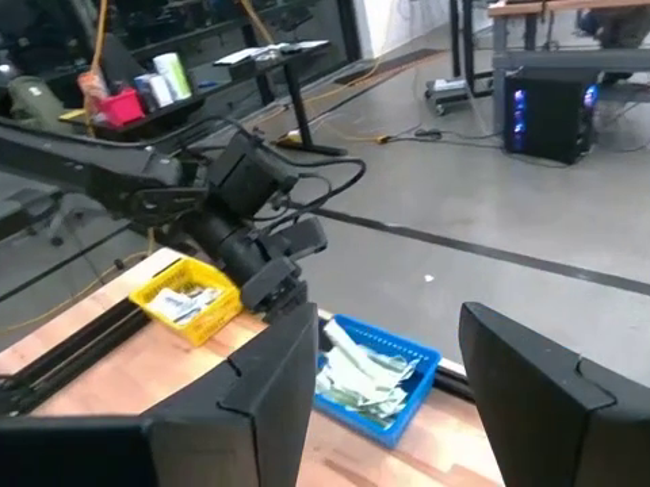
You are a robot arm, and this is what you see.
distance from camera to point [222, 330] (feet) = 2
true distance point [14, 263] to point [484, 245] (feet) = 9
point [14, 263] z-depth (feet) = 10
point [624, 57] depth estimate (feet) = 8
point [38, 303] → point [222, 330] length (feet) = 7
